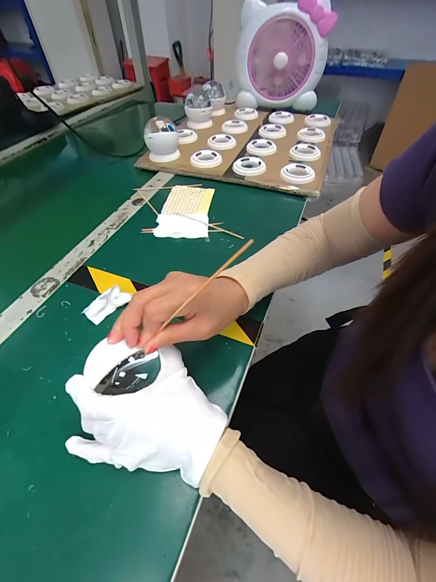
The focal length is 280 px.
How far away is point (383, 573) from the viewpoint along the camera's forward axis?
20.8cm

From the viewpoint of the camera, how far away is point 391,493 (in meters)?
0.316

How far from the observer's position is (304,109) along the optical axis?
94.0cm

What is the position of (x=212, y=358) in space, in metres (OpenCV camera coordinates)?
(-0.007, 0.082, 0.336)

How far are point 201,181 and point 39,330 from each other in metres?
0.435

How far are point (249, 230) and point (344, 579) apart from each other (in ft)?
1.463

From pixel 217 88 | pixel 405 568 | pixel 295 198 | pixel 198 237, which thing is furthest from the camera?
pixel 217 88

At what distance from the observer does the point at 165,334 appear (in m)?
0.247

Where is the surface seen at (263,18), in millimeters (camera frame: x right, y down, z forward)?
(139, -823, 835)

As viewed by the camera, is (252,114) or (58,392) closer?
(58,392)

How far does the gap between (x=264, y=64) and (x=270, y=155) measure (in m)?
0.479

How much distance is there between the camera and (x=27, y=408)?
0.298 m

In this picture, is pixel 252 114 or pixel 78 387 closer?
pixel 78 387

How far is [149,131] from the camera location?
627mm

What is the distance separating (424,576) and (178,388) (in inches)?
9.49

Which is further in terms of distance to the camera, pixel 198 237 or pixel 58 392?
pixel 198 237

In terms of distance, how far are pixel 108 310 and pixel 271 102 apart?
2.927 ft

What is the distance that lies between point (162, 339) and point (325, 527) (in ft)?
0.663

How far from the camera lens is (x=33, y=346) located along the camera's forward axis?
347 millimetres

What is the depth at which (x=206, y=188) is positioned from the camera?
0.600 metres

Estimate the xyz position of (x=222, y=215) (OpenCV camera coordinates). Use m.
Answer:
(0.008, -0.143, 0.526)

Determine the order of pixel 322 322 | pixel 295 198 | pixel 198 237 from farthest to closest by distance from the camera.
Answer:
1. pixel 322 322
2. pixel 295 198
3. pixel 198 237

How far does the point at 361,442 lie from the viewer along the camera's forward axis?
14.05 inches
